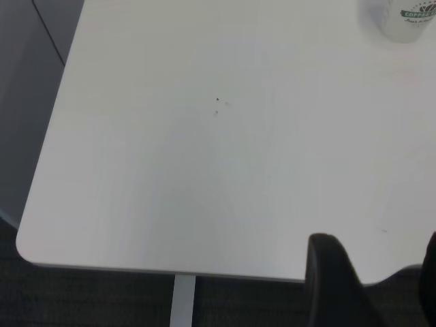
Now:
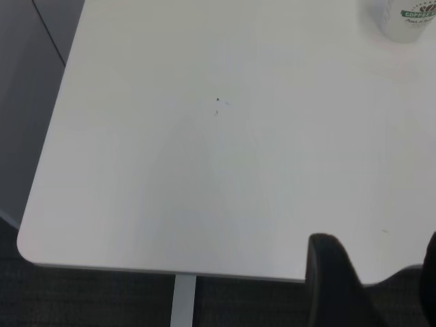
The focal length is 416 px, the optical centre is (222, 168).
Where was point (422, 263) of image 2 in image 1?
[421, 263]
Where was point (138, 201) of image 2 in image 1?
[137, 201]
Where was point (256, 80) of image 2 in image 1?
[256, 79]
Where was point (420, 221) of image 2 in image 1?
[420, 221]
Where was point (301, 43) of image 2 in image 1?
[301, 43]
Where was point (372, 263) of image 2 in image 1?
[372, 263]
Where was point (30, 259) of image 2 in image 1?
[29, 259]
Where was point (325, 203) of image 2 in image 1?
[325, 203]
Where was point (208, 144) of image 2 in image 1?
[208, 143]
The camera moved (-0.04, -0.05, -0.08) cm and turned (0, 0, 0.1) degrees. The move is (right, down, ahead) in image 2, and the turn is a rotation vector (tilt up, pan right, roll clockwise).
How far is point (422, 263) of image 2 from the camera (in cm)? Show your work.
In image 1: (421, 263)
Lens distortion: small
Corrected for the turn = (421, 263) rotated by (0, 0, -0.1) degrees = (421, 263)
Disparity in x = 421 − 422 = -1 px, too small to triangulate
Depth ≈ 46.1 cm
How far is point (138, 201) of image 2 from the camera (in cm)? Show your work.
In image 1: (137, 201)
Lens distortion: small
Corrected for the turn = (137, 201) rotated by (0, 0, -0.1) degrees = (137, 201)
Disparity in x = 137 − 138 = -1 px, too small to triangulate
Depth ≈ 49.9 cm
